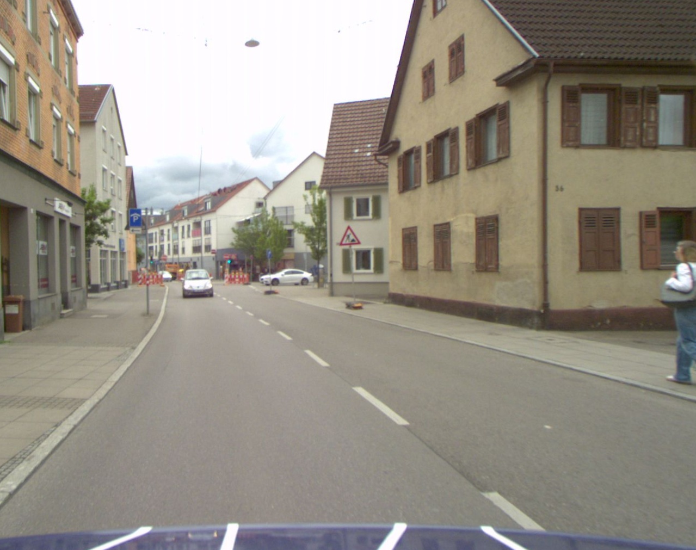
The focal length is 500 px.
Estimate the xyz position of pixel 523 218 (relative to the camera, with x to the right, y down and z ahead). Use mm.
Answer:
(3735, -1270, 12550)

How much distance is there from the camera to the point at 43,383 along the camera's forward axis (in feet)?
21.6

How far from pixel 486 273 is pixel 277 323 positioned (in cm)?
568

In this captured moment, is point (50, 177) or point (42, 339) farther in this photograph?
point (50, 177)

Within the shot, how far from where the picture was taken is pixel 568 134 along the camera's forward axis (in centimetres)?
1216

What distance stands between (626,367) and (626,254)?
477cm

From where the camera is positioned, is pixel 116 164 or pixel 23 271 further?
pixel 116 164

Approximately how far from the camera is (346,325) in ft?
46.6

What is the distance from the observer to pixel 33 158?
1200 cm

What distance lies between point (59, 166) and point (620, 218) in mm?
15468

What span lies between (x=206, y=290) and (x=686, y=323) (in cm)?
2286

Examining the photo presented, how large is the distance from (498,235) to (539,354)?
4299 mm

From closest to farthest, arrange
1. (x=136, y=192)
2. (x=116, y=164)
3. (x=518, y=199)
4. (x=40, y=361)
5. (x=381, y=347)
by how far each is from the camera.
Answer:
1. (x=40, y=361)
2. (x=381, y=347)
3. (x=518, y=199)
4. (x=116, y=164)
5. (x=136, y=192)

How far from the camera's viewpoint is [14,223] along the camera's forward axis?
433 inches

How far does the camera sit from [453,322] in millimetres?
14497

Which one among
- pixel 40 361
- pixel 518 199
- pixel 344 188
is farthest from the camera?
pixel 344 188

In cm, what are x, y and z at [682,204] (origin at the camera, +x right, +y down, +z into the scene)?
(708, -156, 1309)

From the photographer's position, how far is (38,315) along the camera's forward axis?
38.6 feet

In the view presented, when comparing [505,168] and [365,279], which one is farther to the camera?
[365,279]

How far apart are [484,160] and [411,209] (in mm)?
4143

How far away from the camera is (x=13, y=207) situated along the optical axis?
10.2 meters

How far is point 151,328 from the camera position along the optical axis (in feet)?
42.9

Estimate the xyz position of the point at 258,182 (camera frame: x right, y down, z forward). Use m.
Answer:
(-14.57, -14.44, 76.29)
